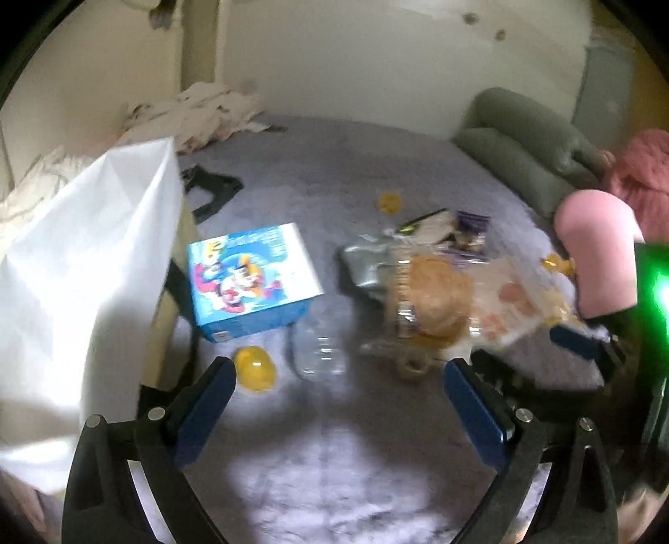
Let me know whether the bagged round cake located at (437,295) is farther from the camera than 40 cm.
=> Nope.
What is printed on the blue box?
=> Colourful cartoon characters
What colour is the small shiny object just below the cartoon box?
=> Yellow
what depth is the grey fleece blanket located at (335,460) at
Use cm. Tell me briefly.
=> That's 16.5 cm.
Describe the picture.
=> Two dark gripper jaws reach over a greyish-purple fabric surface holding a blue cartoon box, a wrapped round brown item, other packets and small yellow objects, with a white bag on the left and green and pink items on the right.
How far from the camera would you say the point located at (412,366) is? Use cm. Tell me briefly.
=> The point located at (412,366) sits about 22.0 cm away.
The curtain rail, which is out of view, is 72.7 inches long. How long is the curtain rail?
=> The curtain rail is 72.7 inches long.
